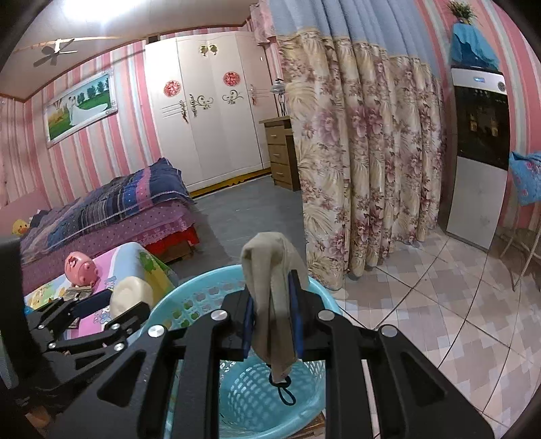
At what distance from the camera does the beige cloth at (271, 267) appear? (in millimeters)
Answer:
104 millimeters.
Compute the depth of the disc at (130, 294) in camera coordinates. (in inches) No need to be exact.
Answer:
6 inches.
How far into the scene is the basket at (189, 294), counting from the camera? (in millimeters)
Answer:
280 millimeters.
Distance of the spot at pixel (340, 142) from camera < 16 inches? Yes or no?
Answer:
No.
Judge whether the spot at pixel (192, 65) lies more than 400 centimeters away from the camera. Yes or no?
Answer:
No.
